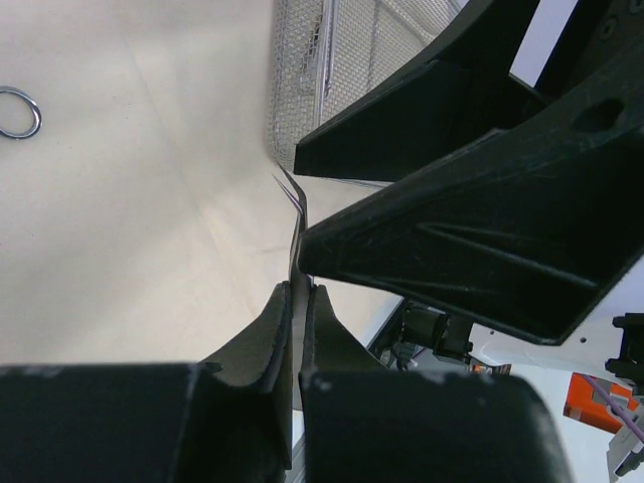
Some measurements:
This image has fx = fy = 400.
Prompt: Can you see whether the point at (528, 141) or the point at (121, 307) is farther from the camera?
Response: the point at (121, 307)

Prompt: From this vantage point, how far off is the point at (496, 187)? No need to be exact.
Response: around 10 cm

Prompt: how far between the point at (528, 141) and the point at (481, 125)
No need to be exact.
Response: around 8 cm

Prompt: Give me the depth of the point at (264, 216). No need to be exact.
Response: around 38 cm

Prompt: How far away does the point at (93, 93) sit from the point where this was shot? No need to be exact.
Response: around 25 cm

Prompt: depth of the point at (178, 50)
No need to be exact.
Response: around 29 cm

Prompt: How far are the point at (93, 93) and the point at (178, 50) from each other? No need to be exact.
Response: around 7 cm

